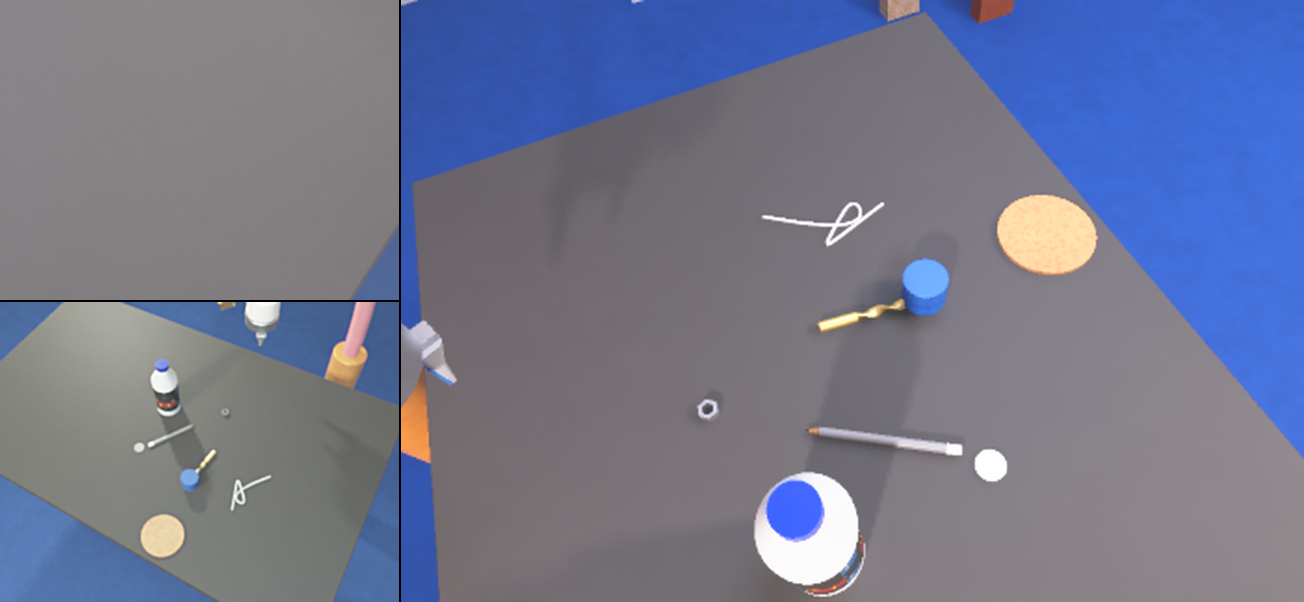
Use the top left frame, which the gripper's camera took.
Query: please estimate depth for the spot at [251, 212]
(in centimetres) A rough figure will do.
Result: Roughly 25 centimetres.
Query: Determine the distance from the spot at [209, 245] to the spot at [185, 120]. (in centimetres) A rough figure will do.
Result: About 5 centimetres.
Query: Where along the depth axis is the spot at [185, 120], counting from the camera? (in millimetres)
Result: Around 245 millimetres.
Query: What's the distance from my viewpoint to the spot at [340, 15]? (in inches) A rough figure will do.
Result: Maybe 9 inches.
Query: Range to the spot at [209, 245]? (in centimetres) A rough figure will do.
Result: I'd estimate 26 centimetres.
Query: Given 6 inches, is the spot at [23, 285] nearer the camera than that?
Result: No.
